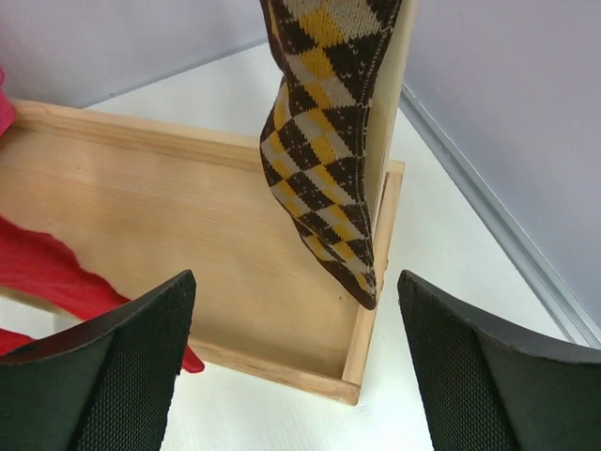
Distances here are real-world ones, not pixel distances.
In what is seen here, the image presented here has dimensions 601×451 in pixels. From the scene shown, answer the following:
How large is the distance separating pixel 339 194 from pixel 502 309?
0.893 feet

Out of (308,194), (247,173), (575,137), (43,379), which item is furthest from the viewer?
(247,173)

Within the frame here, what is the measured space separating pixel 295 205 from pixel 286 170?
2.7 cm

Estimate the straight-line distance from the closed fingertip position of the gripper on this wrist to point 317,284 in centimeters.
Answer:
23.3

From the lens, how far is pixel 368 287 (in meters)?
0.236

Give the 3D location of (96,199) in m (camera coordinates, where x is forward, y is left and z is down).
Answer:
(0.452, 0.251, -0.033)

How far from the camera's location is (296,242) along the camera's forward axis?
400mm

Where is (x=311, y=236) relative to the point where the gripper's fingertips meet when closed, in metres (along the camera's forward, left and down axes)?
(0.097, -0.010, -0.014)

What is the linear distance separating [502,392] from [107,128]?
49.9cm

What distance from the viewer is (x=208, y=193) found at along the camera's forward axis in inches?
17.29

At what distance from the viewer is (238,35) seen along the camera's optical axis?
565 mm

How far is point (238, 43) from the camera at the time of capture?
0.574m

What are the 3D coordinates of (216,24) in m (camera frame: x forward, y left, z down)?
(0.539, 0.122, -0.298)

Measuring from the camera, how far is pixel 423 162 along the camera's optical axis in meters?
0.437

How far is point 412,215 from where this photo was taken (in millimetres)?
408

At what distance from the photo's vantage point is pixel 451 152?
1.566 ft

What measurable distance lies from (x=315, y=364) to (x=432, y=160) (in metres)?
0.269

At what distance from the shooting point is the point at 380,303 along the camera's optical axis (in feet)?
1.206

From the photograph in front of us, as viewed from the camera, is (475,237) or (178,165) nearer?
(475,237)

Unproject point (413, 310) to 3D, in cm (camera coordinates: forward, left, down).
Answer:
(12.7, -4.0, 2.9)

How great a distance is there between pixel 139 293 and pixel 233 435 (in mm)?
174

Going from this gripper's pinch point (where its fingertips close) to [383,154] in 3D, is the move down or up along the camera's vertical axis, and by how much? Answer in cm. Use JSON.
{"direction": "up", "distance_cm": 5.1}

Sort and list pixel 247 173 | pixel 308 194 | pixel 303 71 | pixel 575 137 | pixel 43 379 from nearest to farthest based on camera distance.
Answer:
1. pixel 43 379
2. pixel 303 71
3. pixel 308 194
4. pixel 575 137
5. pixel 247 173

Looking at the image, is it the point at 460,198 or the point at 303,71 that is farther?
the point at 460,198

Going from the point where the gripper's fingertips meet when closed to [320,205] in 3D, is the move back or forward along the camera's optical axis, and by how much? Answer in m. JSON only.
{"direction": "forward", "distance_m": 0.050}

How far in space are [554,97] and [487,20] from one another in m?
0.104

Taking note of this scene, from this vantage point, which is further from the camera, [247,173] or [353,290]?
[247,173]
